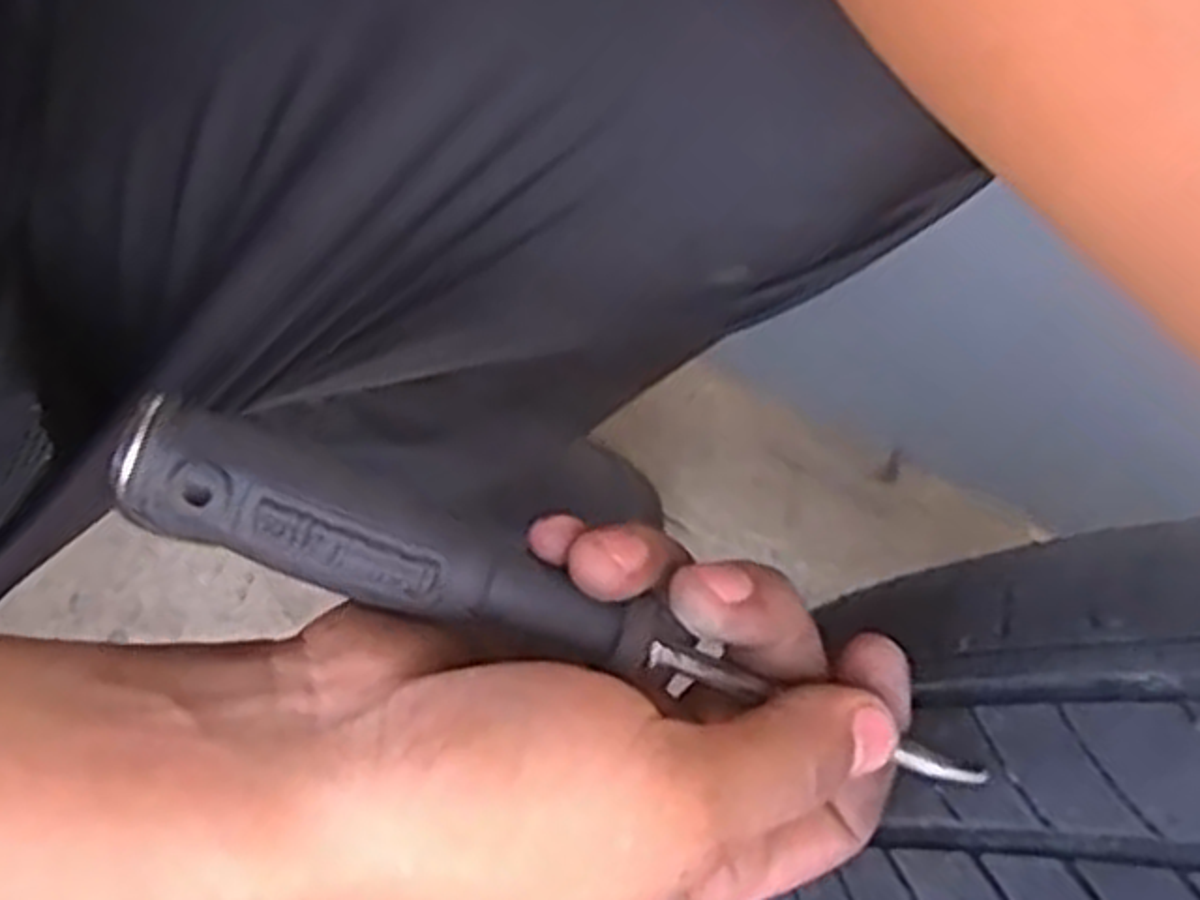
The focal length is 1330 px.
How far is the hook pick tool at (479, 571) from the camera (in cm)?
28.3
